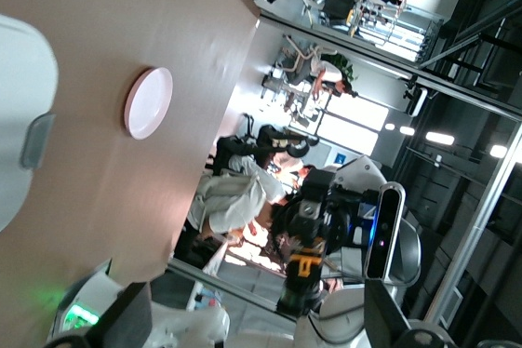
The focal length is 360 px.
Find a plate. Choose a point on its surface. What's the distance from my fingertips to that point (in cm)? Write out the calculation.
Where the fingertips would meet: at (260, 287), depth ≈ 16.4 cm
Plate: at (148, 100), depth ≈ 88.8 cm
Forward = object depth - fingertip depth = 88.8 - 16.4 = 72.4 cm
Right of the fingertips ≈ -32.2 cm
Down from the fingertips ≈ -18.8 cm
Straight-line distance = √(forward² + right² + down²) = √(72.4² + (-32.2)² + (-18.8)²) = 81.4 cm
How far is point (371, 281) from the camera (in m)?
0.143
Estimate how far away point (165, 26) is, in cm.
84.9
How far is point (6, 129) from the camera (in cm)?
38.3
